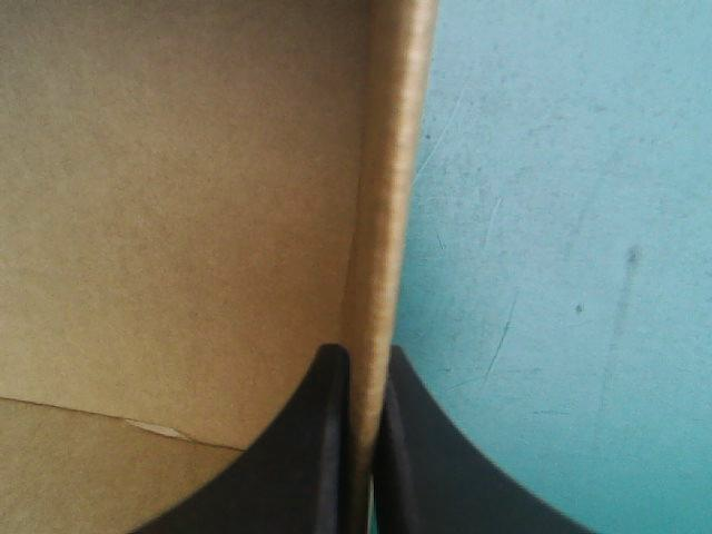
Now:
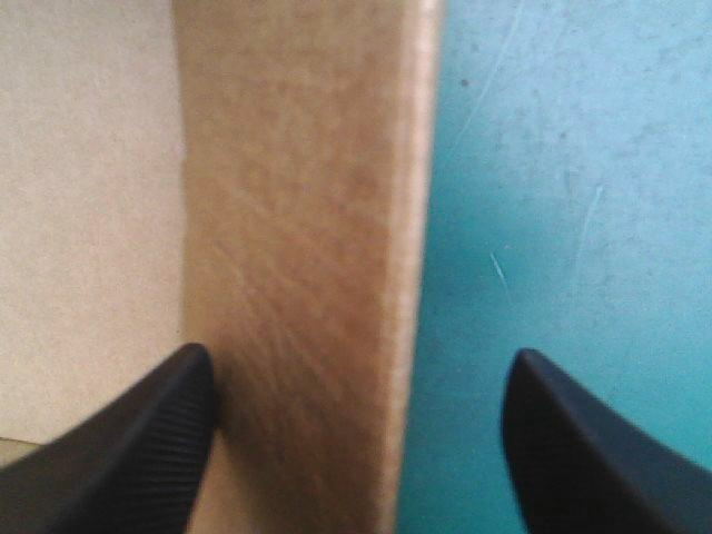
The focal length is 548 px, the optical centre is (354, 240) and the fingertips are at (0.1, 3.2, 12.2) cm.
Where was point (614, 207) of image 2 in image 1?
[507, 211]
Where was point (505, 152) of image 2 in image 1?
[448, 176]
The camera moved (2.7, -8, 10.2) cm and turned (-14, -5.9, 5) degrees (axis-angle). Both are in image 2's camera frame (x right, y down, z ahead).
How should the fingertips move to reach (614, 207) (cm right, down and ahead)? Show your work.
Same point in image 1: (507, 211)
Lens distortion: small
Corrected for the turn = (507, 211) rotated by (14, 5.9, -5) degrees = (570, 51)
Parallax in y = 51 - 207 = -156 px
Pixels from centre = 51 - 240 = -189 px
Depth = (focal length * move down - pixels from centre * move ahead) / parallax = (548 * (-8) - (-189) * 10.2) / (-156) = (-4384 - (-1927.8)) / (-156) = -2456.2 / (-156) = 15.7 cm
Right of the camera = (x - centre x) * depth / focal length = (614 - 354) * 15.7 / 548 = 7.4 cm
Down from the camera = (y - centre y) * depth / focal length = (207 - 240) * 15.7 / 548 = -0.9 cm
From the fingertips = (right, down, depth) - fingertips = (7.4, -0.9, 15.7) - (0.1, 3.2, 12.2) = (7.3, -4.1, 3.5) cm
Would the fingertips close on that exact spot? no
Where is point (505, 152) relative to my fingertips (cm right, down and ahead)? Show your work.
Same point in image 1: (448, 176)
Lens distortion: small
Corrected for the turn = (448, 176) rotated by (14, 5.9, -5) degrees = (503, 18)
Parallax in y = 18 - 152 = -134 px
Pixels from centre = 18 - 240 = -222 px
Depth = (focal length * move down - pixels from centre * move ahead) / parallax = (548 * (-8) - (-222) * 10.2) / (-134) = (-4384 - (-2264.4)) / (-134) = -2119.6 / (-134) = 15.8 cm
Right of the camera = (x - centre x) * depth / focal length = (505 - 354) * 15.8 / 548 = 4.4 cm
Down from the camera = (y - centre y) * depth / focal length = (152 - 240) * 15.8 / 548 = -2.5 cm
From the fingertips = (right, down, depth) - fingertips = (4.4, -2.5, 15.8) - (0.1, 3.2, 12.2) = (4.3, -5.7, 3.6) cm
Would the fingertips close on that exact spot? no
